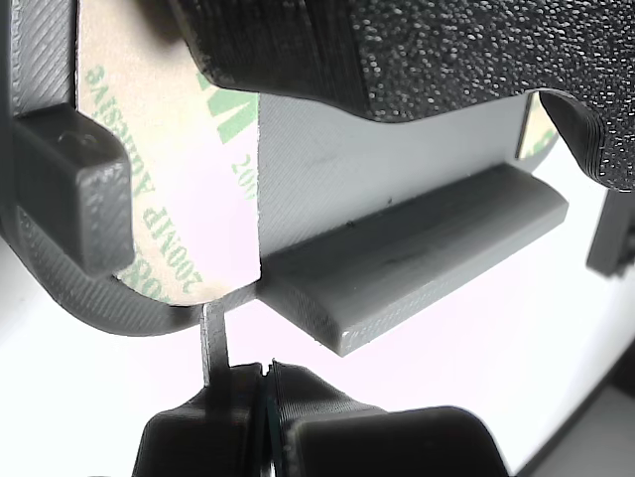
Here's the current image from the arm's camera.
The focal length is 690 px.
Query: i need the depth for the square grey post seen at (x=74, y=190)
I need it in mm.
Result: Estimated at 62 mm.
Query: How far does the raised grey rib seen at (x=417, y=257) lie from the point of view of this shot in mm?
Result: It's 129 mm away.
Query: Distance of the square grey post seen at (x=74, y=190) relative to the raised grey rib seen at (x=417, y=257) in mm?
Result: Estimated: 79 mm.
Query: What's the camera depth reading for the point at (x=81, y=242) in mm?
Result: Its depth is about 65 mm.
Query: More than 400 mm between the camera and the point at (x=499, y=130)?
Result: No.
Query: Which is nearer to us in this shot, the point at (x=389, y=69) or the point at (x=507, y=328)?
Result: It looks like the point at (x=389, y=69) is nearer.
Query: From where the camera stands, is the point at (x=17, y=443) or the point at (x=483, y=392) closer?
Result: That's the point at (x=17, y=443).
Query: More than 930 mm between the camera and the point at (x=575, y=199)?
Result: No.
